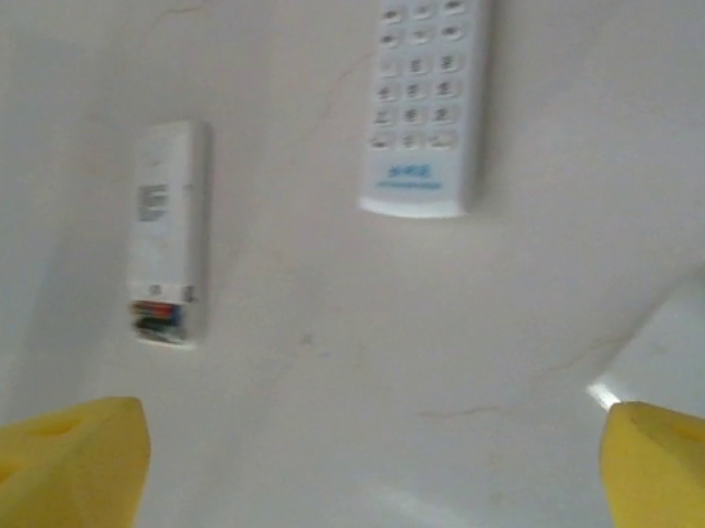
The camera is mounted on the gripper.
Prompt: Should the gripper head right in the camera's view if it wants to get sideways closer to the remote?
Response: no

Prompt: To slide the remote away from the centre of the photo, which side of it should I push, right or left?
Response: right

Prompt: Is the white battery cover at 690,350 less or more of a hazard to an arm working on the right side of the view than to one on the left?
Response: more

